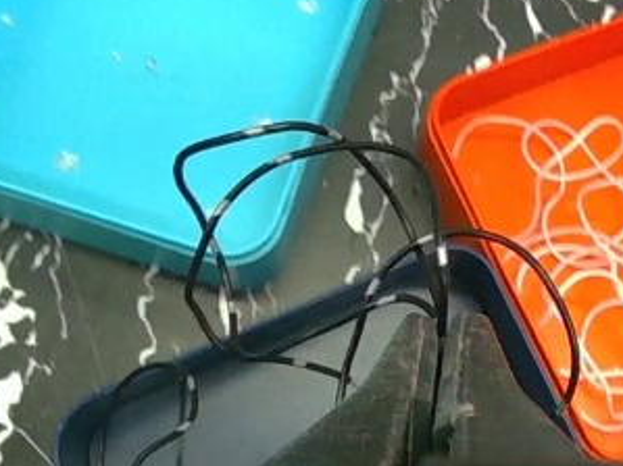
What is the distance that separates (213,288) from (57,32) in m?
0.147

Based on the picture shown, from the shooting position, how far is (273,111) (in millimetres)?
448

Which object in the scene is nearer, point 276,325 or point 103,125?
point 276,325

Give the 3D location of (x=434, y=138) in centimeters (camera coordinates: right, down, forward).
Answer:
(5.4, -4.1, 38.9)

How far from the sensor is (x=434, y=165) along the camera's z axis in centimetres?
40.3

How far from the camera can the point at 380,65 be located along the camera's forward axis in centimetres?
45.7

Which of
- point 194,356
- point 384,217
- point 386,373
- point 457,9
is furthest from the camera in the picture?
point 457,9

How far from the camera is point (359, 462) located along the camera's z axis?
0.084 m

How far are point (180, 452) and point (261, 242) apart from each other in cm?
10.3

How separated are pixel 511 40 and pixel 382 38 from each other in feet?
0.220

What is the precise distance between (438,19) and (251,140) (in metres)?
0.116

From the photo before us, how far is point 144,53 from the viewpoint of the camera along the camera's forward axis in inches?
18.03

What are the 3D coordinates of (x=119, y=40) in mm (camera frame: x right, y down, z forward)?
(-89, -93, 459)

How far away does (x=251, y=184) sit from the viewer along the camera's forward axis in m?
0.435

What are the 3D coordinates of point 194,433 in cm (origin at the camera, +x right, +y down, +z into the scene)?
(-4.8, 8.7, 40.9)

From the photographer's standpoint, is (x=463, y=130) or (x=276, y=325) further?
(x=463, y=130)

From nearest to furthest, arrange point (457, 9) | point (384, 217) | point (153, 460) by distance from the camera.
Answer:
point (153, 460) < point (384, 217) < point (457, 9)

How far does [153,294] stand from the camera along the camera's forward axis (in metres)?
0.428

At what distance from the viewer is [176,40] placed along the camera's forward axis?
459 mm

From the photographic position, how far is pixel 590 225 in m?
0.426

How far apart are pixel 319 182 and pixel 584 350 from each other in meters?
0.149

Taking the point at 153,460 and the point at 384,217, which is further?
the point at 384,217
